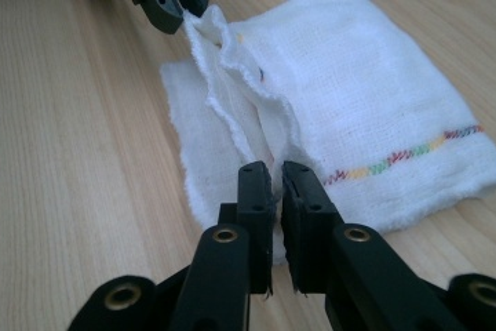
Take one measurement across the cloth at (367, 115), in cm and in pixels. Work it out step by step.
Actual span ≈ 15.4 cm
Endpoints: (171, 115), (473, 115)
Apparent span = 473 - 171 = 302 px
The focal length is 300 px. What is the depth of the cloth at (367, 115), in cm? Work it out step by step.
Depth = focal length · actual span / apparent span = 300 · 15.4 / 302 = 15.3 cm
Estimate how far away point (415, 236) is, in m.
0.14
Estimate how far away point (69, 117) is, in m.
0.17
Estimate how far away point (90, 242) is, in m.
0.14
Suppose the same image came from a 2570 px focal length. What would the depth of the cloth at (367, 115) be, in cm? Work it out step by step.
Depth = focal length · actual span / apparent span = 2570 · 15.4 / 302 = 131.1 cm
